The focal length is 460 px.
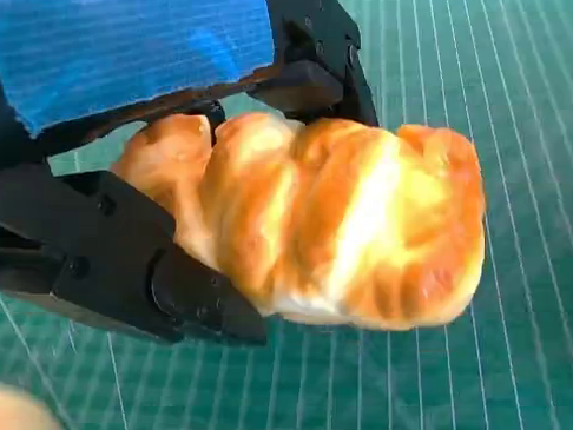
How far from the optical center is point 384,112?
233 millimetres

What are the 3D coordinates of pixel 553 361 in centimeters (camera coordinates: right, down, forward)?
(8.8, 4.8, 15.3)

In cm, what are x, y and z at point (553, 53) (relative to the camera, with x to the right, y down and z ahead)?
(14.0, -8.5, 23.9)

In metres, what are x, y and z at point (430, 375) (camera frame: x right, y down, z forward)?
(0.048, 0.054, 0.156)

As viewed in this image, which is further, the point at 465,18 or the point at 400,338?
the point at 465,18

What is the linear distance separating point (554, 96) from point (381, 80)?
0.278 feet

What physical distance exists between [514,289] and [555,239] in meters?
0.029

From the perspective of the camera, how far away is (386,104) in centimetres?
23.7

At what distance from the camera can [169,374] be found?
17.1 cm

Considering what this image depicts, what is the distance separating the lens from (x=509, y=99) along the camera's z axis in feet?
0.737

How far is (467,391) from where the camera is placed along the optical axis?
151mm

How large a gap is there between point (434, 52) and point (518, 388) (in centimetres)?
18.0

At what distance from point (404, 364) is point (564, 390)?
4.9 cm

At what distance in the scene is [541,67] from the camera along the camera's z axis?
234 mm

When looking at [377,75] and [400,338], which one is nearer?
[400,338]

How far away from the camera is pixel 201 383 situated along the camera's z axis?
168 mm

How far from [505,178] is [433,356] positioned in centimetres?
8.7

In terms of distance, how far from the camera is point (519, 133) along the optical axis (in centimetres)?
21.2

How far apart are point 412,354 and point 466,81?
0.147 metres

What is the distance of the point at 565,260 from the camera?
0.563 feet
